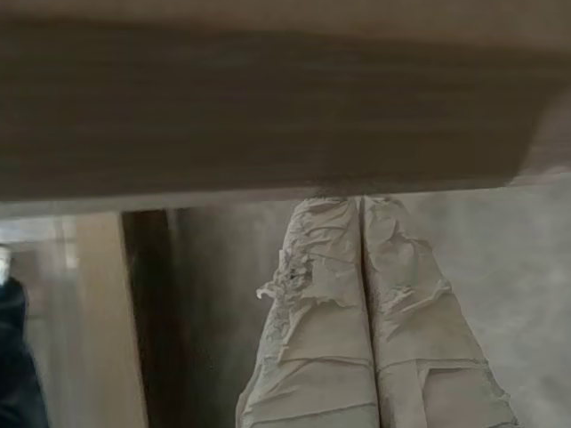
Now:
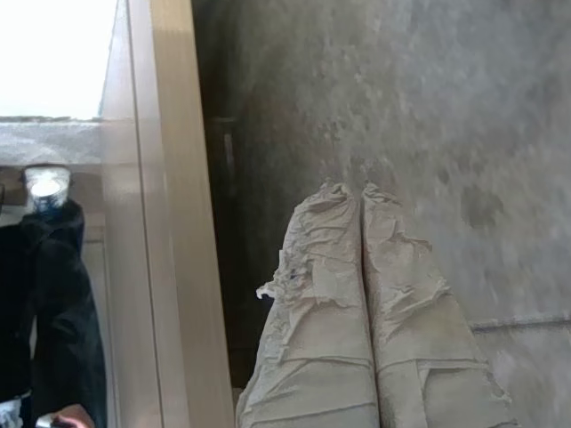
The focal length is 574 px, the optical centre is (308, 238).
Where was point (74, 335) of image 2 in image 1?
[18, 421]
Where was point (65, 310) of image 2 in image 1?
[8, 393]
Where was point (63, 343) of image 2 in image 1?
out of view
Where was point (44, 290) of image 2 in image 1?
out of view
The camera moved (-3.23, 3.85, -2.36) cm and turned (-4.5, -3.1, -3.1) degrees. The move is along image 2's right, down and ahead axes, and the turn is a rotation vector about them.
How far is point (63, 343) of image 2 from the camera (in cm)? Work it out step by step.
Match in image 1: out of view, so can't triangulate
Depth: about 111.0 cm
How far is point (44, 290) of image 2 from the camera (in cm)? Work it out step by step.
Match in image 1: out of view, so can't triangulate
Depth: about 112.4 cm
